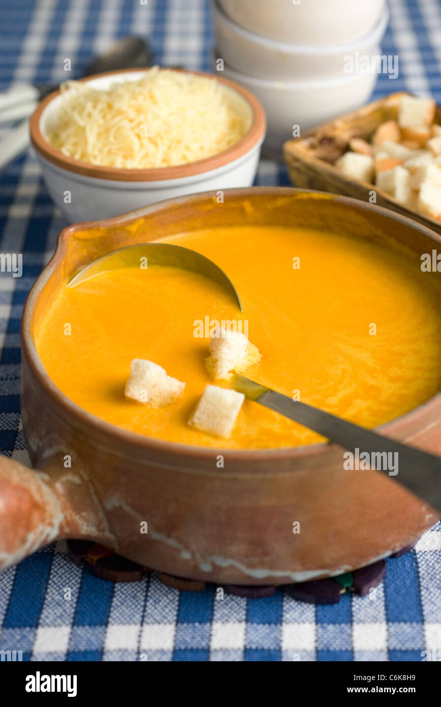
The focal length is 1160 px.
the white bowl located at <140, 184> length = 123 millimetres
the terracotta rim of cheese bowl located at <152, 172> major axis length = 130 millimetres
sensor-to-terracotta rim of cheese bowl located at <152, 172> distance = 643 millimetres
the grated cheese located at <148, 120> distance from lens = 672 millimetres
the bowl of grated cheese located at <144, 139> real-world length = 133 millimetres
